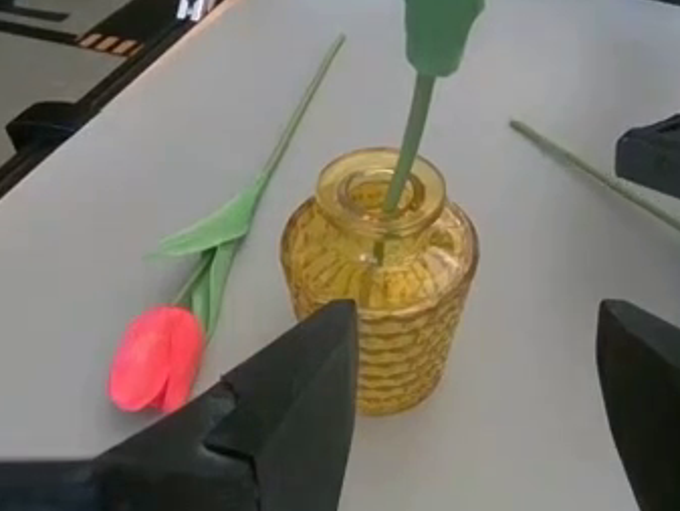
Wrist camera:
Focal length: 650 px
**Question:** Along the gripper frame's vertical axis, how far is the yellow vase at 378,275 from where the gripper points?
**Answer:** Down: 4.1 cm.

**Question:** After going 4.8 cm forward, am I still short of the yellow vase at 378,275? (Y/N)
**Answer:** Y.

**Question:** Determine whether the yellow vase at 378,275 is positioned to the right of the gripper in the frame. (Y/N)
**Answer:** N.

